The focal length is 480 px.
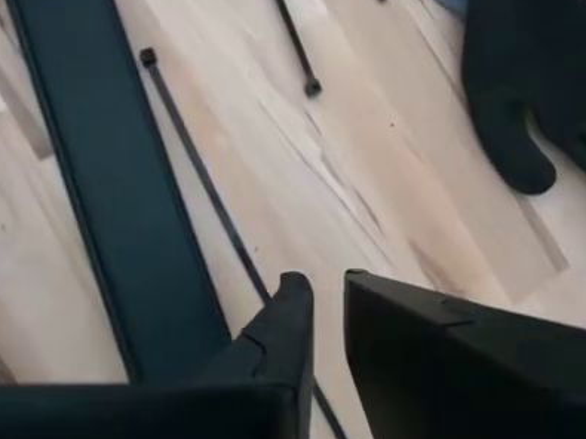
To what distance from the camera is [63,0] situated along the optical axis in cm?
24.5

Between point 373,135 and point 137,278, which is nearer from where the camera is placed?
point 137,278

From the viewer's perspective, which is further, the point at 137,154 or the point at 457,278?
the point at 457,278

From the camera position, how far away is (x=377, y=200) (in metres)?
0.266

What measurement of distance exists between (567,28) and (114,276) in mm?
290

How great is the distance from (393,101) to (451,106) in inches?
1.41

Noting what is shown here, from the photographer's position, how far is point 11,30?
0.785 feet

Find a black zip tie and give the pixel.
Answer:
(233, 236)

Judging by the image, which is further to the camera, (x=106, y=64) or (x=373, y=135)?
(x=373, y=135)

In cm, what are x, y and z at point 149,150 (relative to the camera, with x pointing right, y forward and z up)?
(-7.4, 24.5, 3.5)

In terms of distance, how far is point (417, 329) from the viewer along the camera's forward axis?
0.070 m

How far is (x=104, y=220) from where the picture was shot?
237mm

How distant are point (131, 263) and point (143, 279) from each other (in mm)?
10

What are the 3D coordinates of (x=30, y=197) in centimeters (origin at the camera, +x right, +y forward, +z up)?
(-12.9, 23.1, 1.1)

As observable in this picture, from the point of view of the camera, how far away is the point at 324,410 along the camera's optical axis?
246mm

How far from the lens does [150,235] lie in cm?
24.0

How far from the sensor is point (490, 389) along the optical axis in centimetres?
5.3
